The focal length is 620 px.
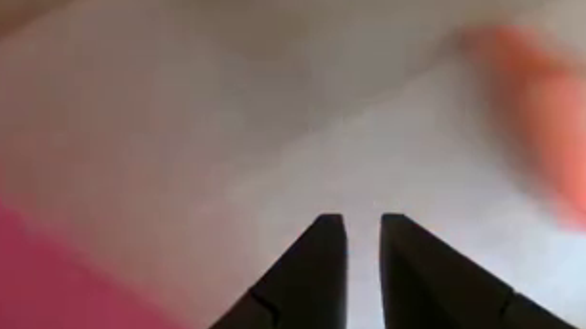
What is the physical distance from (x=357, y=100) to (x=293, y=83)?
0.55 inches

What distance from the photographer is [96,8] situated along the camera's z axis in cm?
9.2

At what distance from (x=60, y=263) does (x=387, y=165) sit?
0.07 meters

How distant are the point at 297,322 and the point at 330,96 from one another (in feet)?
0.19

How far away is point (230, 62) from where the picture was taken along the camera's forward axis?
0.10 meters

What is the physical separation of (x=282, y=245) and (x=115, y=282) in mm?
36

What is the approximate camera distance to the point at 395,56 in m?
0.12

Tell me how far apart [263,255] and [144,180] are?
3.6 cm

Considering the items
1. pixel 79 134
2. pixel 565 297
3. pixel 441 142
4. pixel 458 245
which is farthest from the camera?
pixel 565 297

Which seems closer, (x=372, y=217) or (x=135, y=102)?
(x=135, y=102)

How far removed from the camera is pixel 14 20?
89 millimetres

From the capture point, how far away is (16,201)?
103 millimetres

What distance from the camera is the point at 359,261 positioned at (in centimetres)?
15.0

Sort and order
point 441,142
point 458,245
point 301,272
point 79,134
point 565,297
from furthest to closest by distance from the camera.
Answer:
point 565,297 → point 458,245 → point 441,142 → point 79,134 → point 301,272

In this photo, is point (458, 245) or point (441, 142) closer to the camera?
point (441, 142)

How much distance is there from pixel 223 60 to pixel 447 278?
0.05m

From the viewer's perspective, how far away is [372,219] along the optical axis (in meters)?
0.14

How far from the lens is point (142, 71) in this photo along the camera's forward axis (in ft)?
0.33

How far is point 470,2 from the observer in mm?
112

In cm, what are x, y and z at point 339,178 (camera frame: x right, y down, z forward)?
(1.0, 0.3, 13.1)

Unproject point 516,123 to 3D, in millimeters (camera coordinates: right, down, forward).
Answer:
(50, -9, 137)

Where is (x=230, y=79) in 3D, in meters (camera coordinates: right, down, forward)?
(-0.011, -0.015, 0.107)

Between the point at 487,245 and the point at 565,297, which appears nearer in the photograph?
the point at 487,245
